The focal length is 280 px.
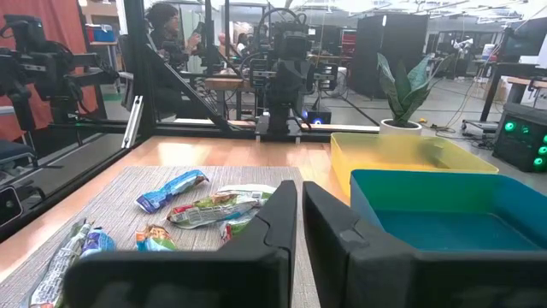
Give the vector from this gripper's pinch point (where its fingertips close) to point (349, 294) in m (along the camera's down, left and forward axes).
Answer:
(0.013, -0.006, -0.048)

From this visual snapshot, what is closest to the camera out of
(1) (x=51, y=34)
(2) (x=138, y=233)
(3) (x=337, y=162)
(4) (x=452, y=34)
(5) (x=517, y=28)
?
(2) (x=138, y=233)

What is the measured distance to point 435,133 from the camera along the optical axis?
3.779 metres

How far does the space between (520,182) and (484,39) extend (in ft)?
17.452

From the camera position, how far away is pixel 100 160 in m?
0.598

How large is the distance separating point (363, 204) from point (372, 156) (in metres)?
0.321

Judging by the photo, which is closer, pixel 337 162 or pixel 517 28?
pixel 337 162

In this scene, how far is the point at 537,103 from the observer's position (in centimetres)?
317.4

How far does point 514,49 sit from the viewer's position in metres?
3.363

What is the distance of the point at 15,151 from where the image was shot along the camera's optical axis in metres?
1.674

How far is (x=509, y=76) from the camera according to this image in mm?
3318

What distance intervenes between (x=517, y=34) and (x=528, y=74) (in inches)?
20.62

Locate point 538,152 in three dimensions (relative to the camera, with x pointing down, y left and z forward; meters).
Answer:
(0.007, -2.591, 2.678)

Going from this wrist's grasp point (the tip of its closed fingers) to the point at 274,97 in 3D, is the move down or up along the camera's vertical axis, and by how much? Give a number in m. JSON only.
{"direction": "up", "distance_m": 0.161}

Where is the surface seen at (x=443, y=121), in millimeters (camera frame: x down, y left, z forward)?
(-473, -2600, 4194)

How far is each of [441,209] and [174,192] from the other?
43.5 centimetres

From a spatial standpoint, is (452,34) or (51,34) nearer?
(51,34)

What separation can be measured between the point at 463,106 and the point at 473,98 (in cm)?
36.2

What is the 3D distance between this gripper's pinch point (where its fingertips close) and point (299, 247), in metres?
0.271

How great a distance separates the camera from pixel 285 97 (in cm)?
71.8

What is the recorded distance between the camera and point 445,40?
4638 mm

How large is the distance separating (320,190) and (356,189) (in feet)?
1.014

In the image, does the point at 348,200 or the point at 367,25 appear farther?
the point at 367,25

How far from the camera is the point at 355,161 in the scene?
644 millimetres

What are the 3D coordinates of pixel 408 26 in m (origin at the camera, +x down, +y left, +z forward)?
(-2.197, -2.391, 4.822)

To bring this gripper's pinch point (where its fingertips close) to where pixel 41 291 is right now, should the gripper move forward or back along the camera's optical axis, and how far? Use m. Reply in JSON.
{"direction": "forward", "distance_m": 0.143}

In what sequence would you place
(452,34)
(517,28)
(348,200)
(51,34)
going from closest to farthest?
1. (348,200)
2. (51,34)
3. (517,28)
4. (452,34)
